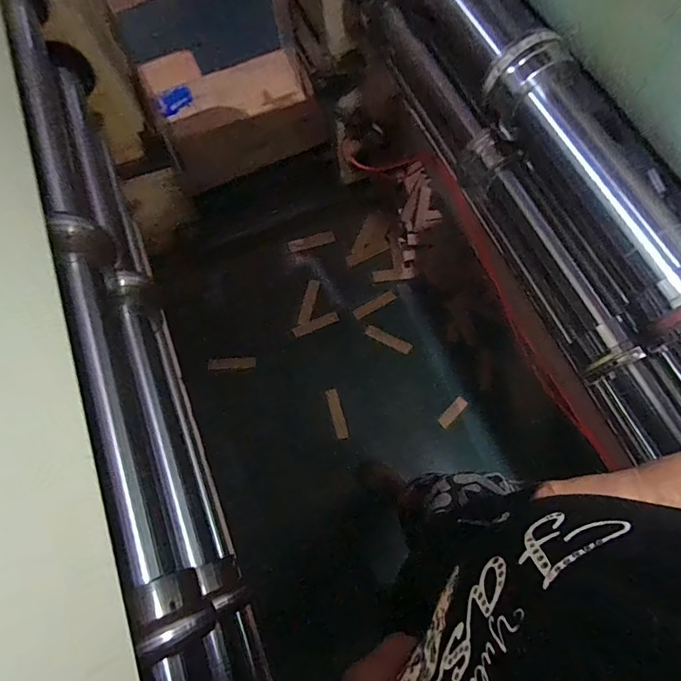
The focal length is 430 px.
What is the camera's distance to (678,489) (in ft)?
1.000

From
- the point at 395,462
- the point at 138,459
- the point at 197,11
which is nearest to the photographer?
the point at 138,459

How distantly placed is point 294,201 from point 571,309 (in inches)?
43.02

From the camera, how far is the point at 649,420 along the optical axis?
23.67 inches

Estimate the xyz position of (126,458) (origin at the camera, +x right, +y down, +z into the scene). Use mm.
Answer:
(-249, 138, 493)

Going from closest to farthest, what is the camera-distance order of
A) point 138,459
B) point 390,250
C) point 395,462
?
point 138,459 → point 395,462 → point 390,250

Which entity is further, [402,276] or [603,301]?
[402,276]

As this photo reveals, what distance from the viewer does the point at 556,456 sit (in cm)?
127.3

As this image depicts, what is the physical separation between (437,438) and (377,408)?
22.6 centimetres

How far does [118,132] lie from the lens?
3.575ft

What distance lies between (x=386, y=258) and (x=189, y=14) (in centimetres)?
184.7

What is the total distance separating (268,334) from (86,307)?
0.991m

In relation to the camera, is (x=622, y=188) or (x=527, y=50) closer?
(x=622, y=188)

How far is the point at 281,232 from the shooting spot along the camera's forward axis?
1.544 m

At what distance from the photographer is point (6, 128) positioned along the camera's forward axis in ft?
1.217

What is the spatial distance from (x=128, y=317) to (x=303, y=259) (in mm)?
907

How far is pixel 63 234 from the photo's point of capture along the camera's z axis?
0.583 m

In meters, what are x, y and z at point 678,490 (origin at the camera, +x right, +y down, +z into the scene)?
(0.252, 0.112, 0.304)

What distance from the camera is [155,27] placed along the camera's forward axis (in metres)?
2.293

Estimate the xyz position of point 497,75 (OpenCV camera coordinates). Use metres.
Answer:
(0.227, -0.380, 0.636)

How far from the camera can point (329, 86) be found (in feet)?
4.297

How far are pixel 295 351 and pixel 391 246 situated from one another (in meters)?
0.508

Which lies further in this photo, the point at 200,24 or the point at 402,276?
the point at 200,24
